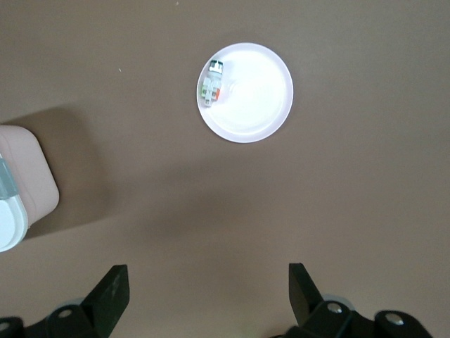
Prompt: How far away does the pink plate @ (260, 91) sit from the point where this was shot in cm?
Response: 53.1

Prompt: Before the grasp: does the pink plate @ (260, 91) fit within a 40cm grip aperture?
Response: yes

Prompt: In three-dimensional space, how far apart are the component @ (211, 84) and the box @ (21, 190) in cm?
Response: 38.5

